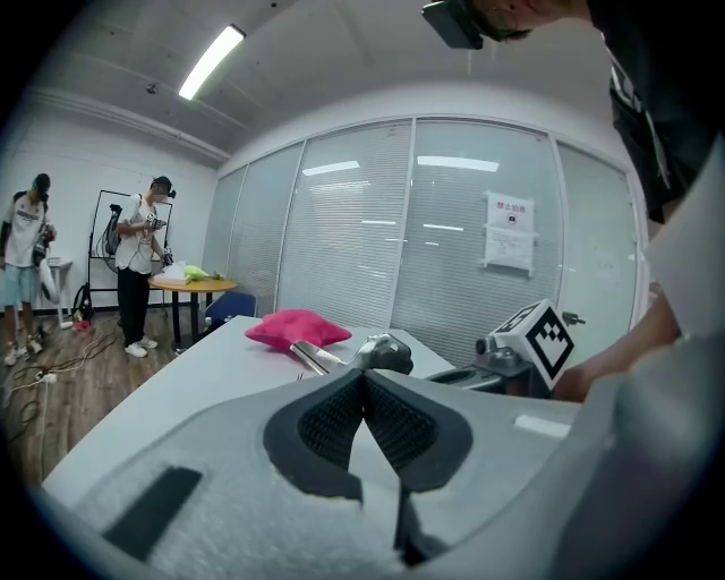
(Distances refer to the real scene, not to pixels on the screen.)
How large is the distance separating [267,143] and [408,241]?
2.262 m

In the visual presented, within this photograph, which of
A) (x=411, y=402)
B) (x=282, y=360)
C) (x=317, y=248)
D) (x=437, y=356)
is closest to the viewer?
(x=411, y=402)

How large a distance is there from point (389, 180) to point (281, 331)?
1.209 metres

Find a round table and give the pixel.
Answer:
(192, 284)

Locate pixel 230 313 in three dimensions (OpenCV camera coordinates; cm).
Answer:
(-86.7, 18.1, 95.8)

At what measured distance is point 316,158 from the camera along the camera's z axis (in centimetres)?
138.8

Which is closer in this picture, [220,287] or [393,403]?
[393,403]

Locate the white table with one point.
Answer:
(204, 380)

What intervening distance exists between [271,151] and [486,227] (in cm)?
238.7

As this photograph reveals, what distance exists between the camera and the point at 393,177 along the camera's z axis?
1.131 meters

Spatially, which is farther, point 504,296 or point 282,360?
point 504,296

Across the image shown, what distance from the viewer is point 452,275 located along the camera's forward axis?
100.6 centimetres

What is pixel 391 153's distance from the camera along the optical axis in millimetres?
1134

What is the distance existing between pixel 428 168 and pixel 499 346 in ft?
4.281

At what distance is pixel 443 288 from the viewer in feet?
3.371

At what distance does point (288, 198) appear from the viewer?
1.485m

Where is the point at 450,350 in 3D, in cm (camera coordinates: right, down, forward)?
(57.0, 42.2, 100.4)

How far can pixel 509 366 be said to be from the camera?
0.126 meters

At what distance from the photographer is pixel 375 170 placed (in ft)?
3.873
